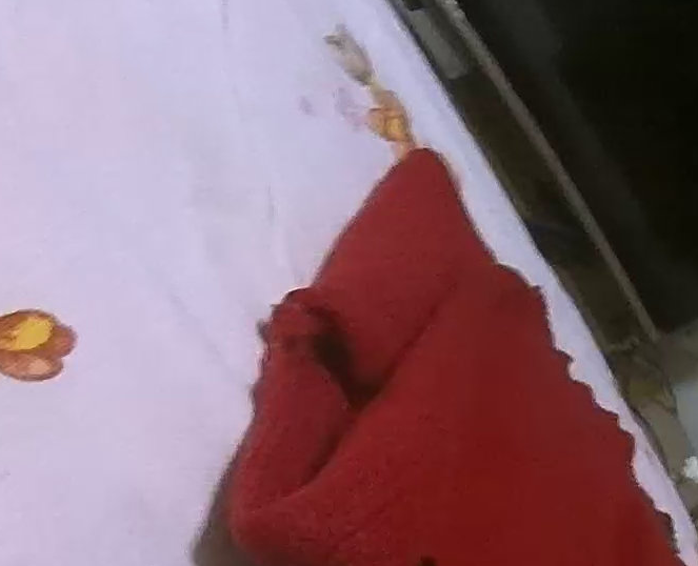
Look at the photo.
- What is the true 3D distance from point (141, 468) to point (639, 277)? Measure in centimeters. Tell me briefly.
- The vector from point (141, 468) to point (639, 277) has a length of 89.2 centimeters.
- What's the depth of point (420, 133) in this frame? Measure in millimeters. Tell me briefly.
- From where the picture was taken, point (420, 133) is about 356 millimeters away.
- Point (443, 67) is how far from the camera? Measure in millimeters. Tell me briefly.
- The range from the camera to point (443, 67) is 911 millimeters.
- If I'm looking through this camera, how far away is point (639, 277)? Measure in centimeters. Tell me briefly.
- In camera coordinates, point (639, 277) has a depth of 91.6 centimeters.
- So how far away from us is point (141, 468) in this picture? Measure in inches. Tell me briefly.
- Point (141, 468) has a depth from the camera of 4.5 inches.
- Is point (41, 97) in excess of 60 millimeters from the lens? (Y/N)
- Y
